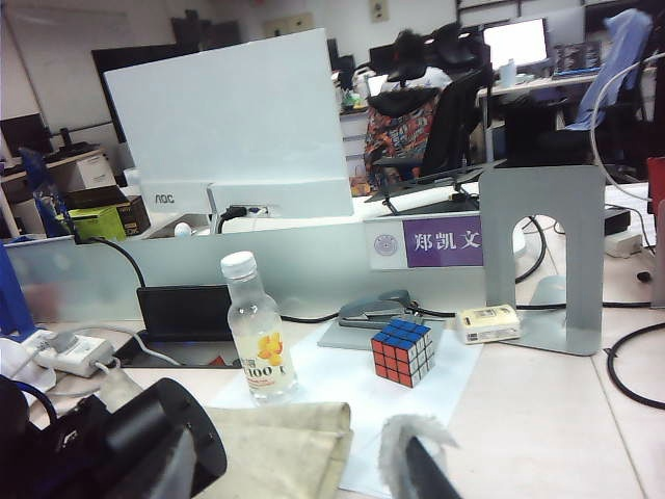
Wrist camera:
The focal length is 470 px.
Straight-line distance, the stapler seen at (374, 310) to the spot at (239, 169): 41.4cm.
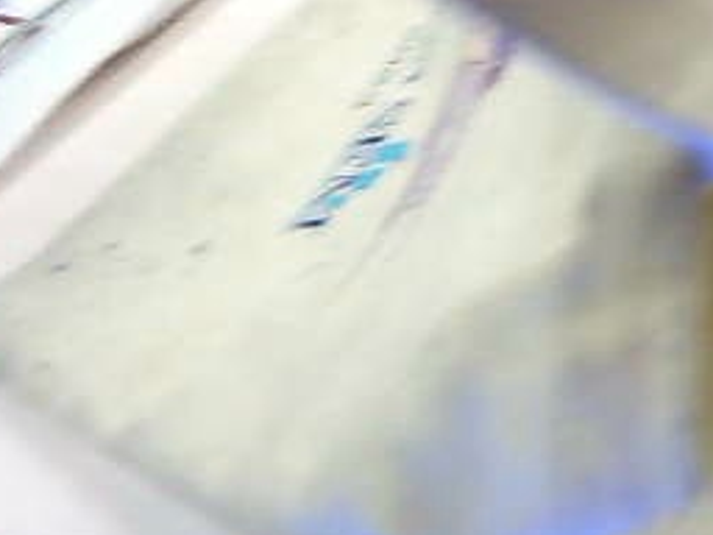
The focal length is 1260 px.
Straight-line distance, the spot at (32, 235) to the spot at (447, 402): 28.1cm.
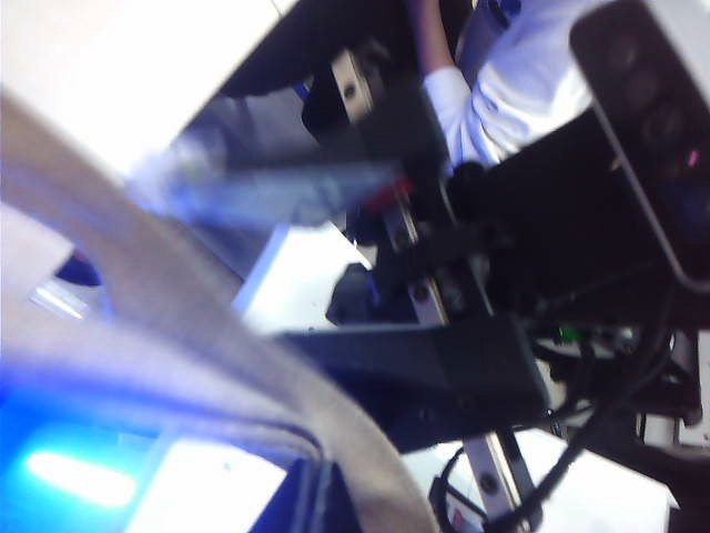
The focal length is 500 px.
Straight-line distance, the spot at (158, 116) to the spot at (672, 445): 288.6cm.
